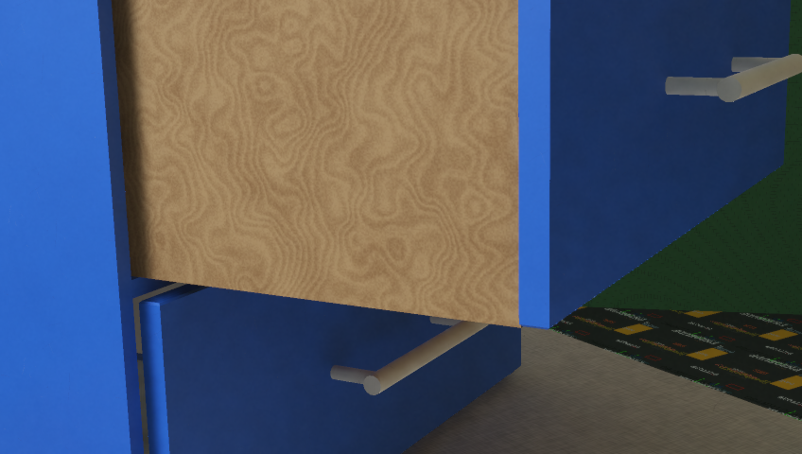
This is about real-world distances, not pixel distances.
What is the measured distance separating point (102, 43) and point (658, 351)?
3053 millimetres

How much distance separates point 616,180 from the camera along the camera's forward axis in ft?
1.621

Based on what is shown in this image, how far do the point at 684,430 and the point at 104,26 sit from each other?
0.479 m

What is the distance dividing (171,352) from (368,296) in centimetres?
11.3

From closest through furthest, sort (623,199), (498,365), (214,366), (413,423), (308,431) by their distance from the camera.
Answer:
(623,199) → (214,366) → (308,431) → (413,423) → (498,365)

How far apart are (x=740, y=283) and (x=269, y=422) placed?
10.895 ft

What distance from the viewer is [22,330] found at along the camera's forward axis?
56.1 cm

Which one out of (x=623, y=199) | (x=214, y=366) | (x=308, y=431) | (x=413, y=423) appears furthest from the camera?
(x=413, y=423)

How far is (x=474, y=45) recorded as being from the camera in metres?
0.437

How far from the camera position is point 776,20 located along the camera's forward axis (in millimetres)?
729

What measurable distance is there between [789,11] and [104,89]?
45.0 centimetres

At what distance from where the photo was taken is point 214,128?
502 mm

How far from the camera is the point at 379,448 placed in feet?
2.365

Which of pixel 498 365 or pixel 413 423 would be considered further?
pixel 498 365

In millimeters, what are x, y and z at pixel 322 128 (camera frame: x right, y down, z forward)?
(-31, -39, 476)

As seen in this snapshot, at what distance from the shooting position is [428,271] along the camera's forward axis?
0.465m

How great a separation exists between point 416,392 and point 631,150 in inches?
11.66

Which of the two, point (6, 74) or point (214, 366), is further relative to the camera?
point (214, 366)

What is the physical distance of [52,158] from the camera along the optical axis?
53.0 cm

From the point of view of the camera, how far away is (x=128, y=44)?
515 mm

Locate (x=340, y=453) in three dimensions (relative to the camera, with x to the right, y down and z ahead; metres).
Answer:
(-0.034, 0.127, 0.682)

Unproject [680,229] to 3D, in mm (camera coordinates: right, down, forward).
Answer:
(134, 1, 583)
